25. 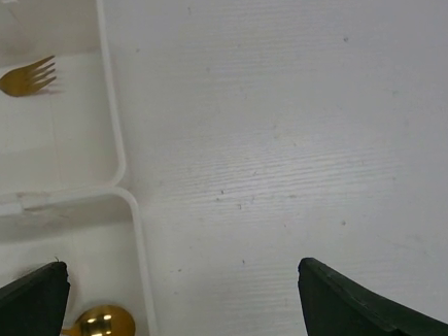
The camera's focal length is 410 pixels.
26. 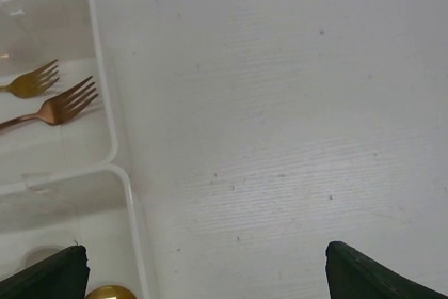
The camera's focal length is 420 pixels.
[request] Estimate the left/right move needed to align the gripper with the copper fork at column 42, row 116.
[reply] 15.4 centimeters to the left.
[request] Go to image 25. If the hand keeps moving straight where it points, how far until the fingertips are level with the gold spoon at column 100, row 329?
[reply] 5.5 centimeters.
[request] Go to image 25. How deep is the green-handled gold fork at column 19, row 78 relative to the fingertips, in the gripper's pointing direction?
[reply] 22.1 centimeters.
